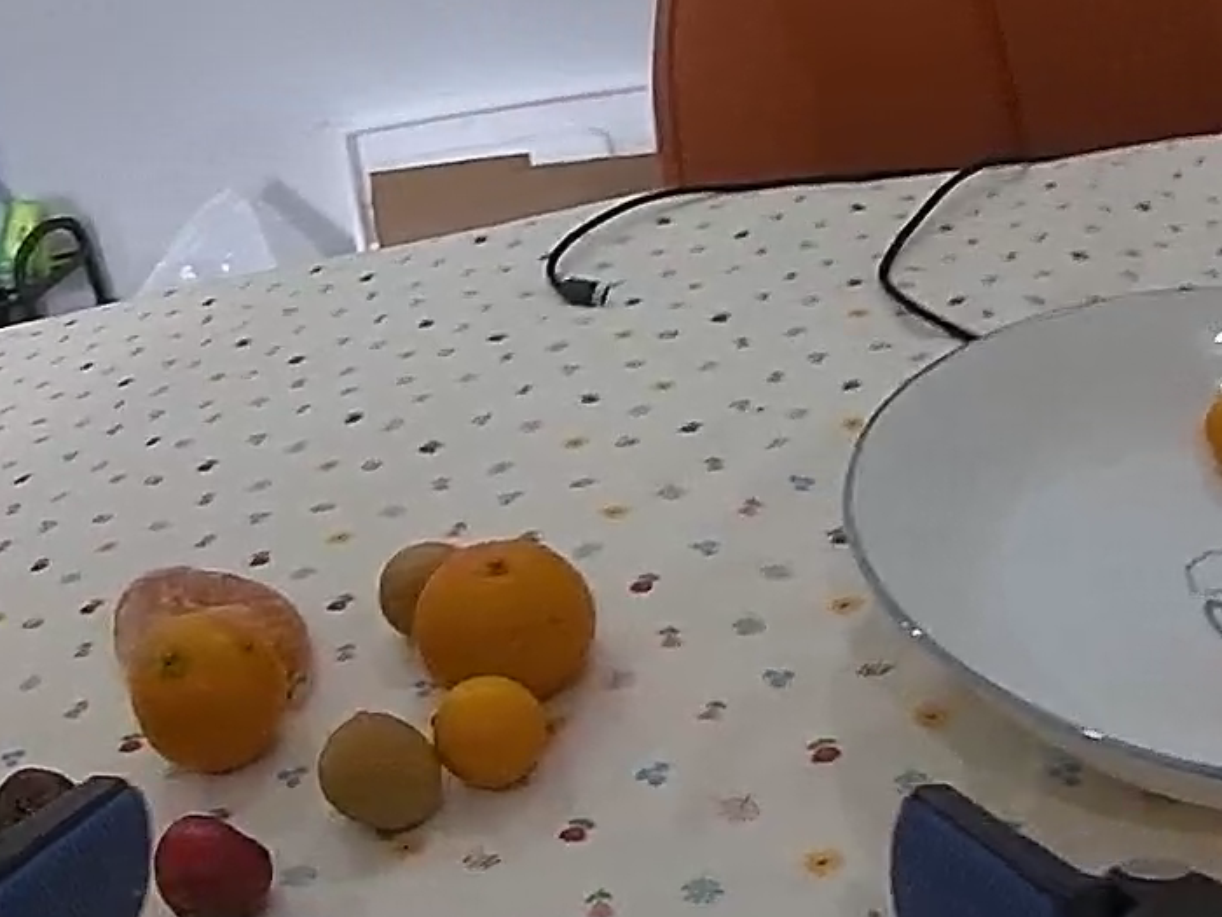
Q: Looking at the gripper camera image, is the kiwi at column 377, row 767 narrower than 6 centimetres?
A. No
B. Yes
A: B
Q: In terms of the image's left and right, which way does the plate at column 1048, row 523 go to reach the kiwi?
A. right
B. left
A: B
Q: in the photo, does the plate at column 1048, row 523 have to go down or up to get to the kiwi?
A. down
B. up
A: A
